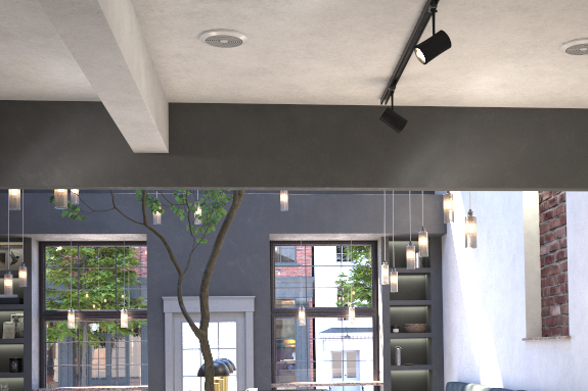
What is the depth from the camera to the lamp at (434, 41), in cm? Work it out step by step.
Edge pixels: (431, 8), (450, 48)
True size across the view ≈ 18.4 cm
Size in pixels = √((450 - 431)² + (48 - 8)²) = 44 px
Focal length ≈ 910 px
Distance = focal length × true size / size in pixels = 910 × 18.4 / 44 = 380.5 cm
